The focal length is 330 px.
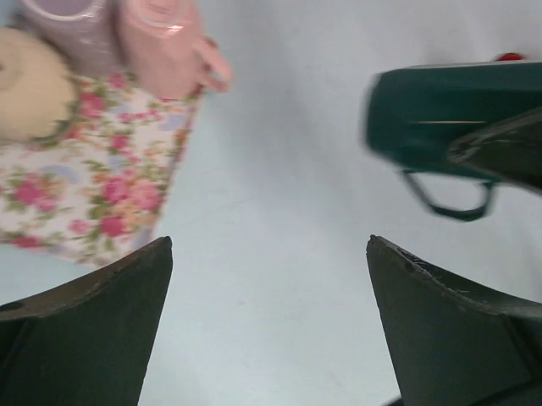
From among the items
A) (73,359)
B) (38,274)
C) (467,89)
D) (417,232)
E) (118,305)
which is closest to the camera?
(73,359)

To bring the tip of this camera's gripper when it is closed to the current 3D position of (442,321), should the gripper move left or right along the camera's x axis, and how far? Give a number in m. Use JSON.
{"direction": "right", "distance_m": 0.045}

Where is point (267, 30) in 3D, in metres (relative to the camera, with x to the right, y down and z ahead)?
(-0.009, -0.232, 0.433)

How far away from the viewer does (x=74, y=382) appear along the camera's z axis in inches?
3.04

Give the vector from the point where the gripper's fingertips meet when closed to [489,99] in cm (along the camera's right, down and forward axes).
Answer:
(13.0, -8.1, 4.6)

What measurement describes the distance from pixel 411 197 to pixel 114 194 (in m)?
0.381

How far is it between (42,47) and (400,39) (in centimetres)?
44.6

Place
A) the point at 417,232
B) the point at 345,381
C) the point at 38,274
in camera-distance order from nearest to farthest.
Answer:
the point at 38,274, the point at 345,381, the point at 417,232

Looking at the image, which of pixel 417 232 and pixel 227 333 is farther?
pixel 417 232

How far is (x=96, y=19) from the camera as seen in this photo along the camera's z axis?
0.976 ft

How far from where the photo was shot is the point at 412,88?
8.54 inches

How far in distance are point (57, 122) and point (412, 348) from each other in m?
0.351

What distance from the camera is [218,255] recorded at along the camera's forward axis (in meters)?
0.393

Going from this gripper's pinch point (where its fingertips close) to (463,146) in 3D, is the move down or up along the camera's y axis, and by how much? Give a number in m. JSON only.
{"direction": "up", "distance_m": 0.054}

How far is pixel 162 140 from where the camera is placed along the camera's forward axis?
1.272 feet

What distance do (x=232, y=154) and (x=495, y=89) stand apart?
0.281 meters

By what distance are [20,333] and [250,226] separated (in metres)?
0.345

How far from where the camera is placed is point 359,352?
42.4cm

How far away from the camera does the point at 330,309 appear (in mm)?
419

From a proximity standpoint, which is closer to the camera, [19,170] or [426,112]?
[426,112]

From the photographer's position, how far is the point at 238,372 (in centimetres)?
38.7

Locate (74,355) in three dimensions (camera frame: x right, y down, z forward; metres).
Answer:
(-0.047, 0.035, 0.077)

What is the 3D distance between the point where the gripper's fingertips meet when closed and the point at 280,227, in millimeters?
264

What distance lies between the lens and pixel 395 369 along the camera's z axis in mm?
117

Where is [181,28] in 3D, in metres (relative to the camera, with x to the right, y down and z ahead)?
(-0.082, -0.158, 0.291)

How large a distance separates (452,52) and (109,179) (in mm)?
517
